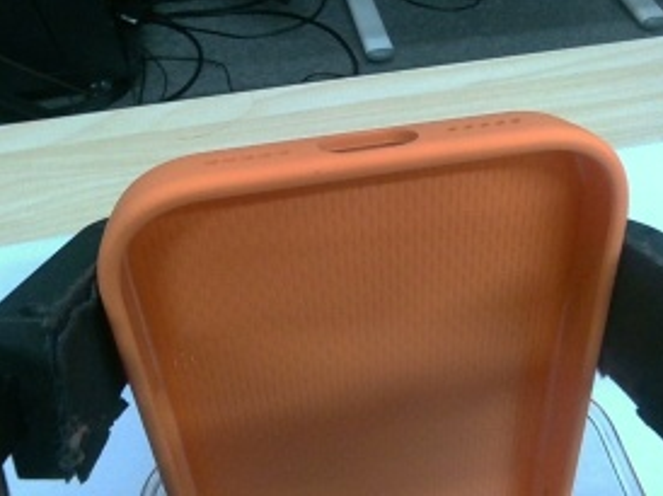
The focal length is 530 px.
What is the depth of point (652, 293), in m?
0.074
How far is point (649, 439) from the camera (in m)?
0.174
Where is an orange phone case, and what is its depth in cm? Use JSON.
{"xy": [356, 277], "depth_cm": 7.9}
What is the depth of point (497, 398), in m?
0.094
